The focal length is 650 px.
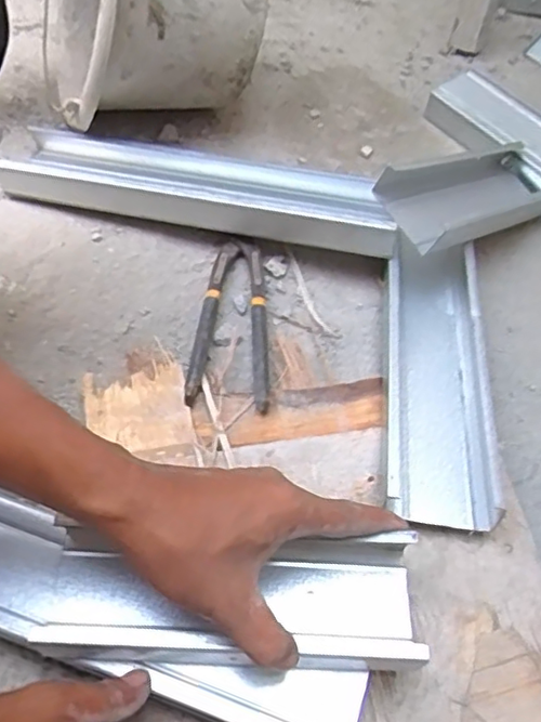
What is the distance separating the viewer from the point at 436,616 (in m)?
0.423

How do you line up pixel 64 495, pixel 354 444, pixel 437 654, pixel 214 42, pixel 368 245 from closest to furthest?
pixel 64 495
pixel 437 654
pixel 354 444
pixel 368 245
pixel 214 42

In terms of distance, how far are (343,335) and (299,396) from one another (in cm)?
8.6

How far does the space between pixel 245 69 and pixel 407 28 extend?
33.1cm

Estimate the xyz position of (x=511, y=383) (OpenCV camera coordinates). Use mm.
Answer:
(208, 20, 560)

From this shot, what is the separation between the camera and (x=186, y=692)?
0.358 m

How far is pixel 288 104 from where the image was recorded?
2.563 feet

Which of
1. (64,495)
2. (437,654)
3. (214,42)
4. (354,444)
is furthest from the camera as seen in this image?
(214,42)

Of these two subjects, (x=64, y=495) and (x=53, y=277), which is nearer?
(x=64, y=495)

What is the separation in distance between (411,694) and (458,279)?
1.158ft

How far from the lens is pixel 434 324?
0.574 m

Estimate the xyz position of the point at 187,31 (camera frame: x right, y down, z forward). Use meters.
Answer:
(-0.075, -0.297, 0.602)

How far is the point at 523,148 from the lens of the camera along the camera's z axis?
26.69 inches

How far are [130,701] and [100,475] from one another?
12.8 centimetres

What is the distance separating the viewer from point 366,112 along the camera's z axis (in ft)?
2.534

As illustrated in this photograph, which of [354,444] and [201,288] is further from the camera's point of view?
[201,288]

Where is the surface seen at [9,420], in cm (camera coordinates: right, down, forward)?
(-12.2, 2.8, 30.2)

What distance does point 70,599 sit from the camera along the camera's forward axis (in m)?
0.382

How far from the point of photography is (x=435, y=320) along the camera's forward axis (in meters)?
0.576

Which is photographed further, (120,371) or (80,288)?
(80,288)

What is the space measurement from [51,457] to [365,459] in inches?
9.73

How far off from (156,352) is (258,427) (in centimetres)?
11.3

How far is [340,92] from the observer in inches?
31.00
